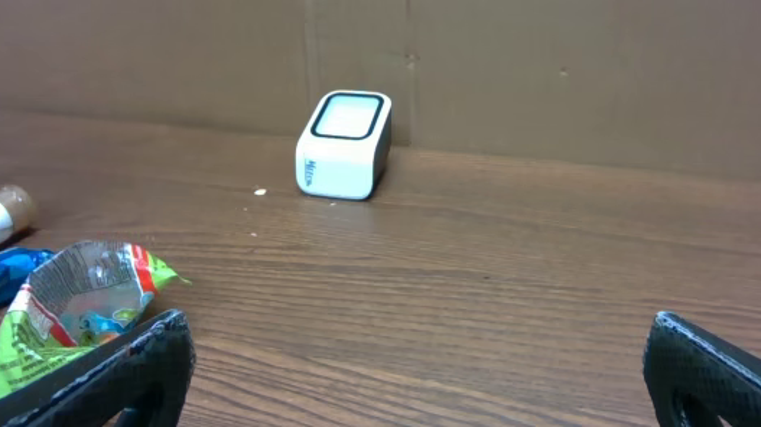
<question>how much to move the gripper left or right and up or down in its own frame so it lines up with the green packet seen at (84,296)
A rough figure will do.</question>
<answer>In the end effector's frame, pointing the fingers straight at the green packet seen at (84,296) calls for a shift of 0.22 meters left and 0.14 meters down.</answer>
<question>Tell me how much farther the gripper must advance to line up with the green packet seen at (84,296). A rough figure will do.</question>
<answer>Moving straight along its axis, the tool tip reaches the level of the green packet seen at (84,296) after 0.17 meters.</answer>
